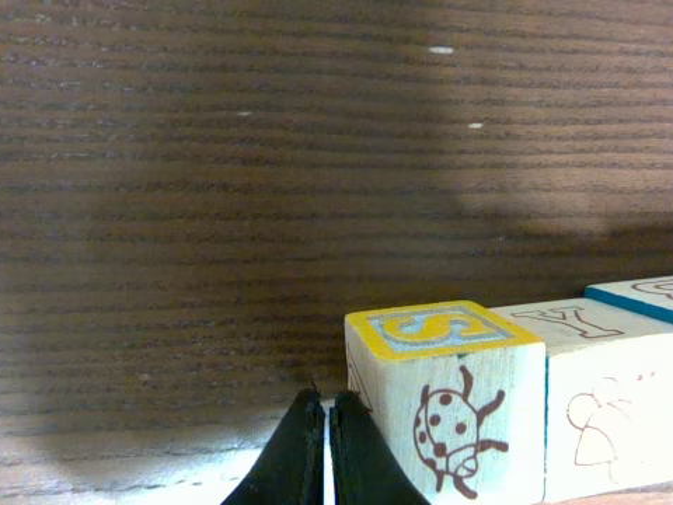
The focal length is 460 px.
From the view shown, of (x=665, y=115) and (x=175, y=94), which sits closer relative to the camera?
(x=175, y=94)

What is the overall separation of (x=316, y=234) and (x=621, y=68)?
8.4 cm

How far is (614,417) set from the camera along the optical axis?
0.087 metres

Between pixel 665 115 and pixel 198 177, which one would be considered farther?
pixel 665 115

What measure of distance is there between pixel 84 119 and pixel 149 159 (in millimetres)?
14

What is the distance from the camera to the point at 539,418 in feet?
0.271

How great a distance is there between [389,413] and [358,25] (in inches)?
3.02

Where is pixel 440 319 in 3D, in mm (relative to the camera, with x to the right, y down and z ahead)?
(21, 14, 94)

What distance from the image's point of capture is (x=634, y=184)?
0.114m

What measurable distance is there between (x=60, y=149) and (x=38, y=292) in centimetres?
2.9

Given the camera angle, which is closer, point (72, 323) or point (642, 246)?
point (72, 323)

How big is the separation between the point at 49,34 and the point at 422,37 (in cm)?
7.4

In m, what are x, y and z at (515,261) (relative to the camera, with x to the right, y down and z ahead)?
(0.043, 0.002, 0.110)

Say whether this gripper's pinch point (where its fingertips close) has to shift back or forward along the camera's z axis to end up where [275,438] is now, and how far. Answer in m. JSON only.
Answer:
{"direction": "back", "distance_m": 0.024}

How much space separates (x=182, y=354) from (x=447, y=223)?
65 millimetres

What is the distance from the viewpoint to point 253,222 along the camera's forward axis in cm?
9.6

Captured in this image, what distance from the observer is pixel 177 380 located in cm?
9.7

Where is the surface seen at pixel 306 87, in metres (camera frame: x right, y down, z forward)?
(-0.006, -0.034, 0.094)

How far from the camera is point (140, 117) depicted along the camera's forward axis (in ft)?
0.290

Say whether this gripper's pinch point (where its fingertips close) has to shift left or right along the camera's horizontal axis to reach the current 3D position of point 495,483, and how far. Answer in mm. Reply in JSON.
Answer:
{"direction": "right", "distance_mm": 32}

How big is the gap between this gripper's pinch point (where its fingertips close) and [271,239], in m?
0.038

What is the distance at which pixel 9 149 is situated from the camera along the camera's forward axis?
84 millimetres

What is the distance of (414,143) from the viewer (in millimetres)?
101

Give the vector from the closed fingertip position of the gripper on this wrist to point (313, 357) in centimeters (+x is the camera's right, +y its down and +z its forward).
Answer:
(-0.3, -1.0, 0.7)

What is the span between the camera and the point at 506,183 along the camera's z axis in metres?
0.106
